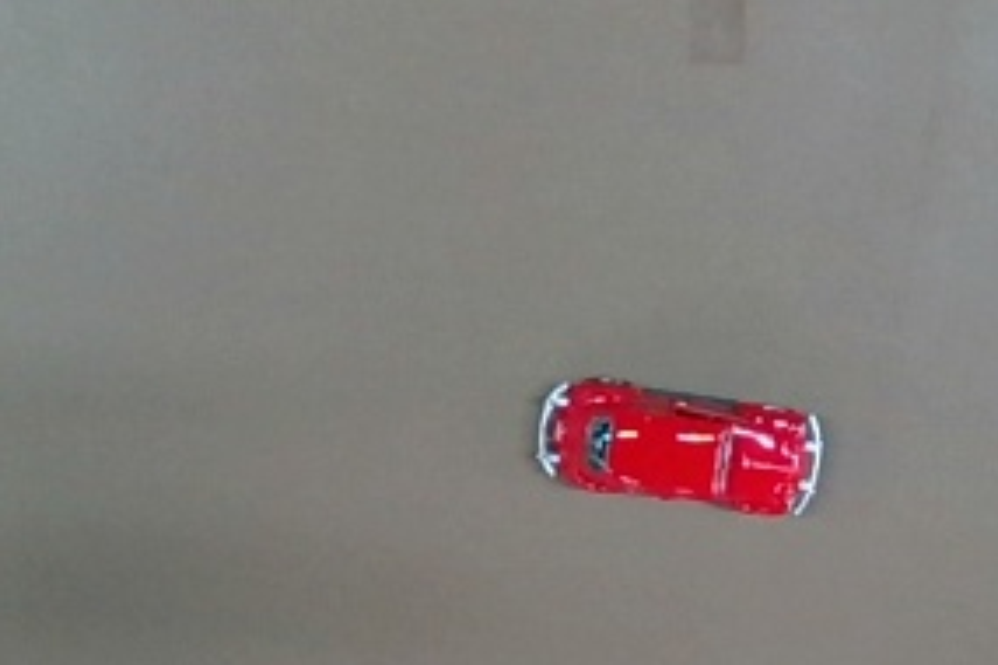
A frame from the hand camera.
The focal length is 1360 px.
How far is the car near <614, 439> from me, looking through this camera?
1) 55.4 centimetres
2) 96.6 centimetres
1) 55.4 centimetres
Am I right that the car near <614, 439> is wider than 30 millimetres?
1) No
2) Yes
2) Yes
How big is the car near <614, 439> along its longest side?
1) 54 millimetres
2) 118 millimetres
2) 118 millimetres
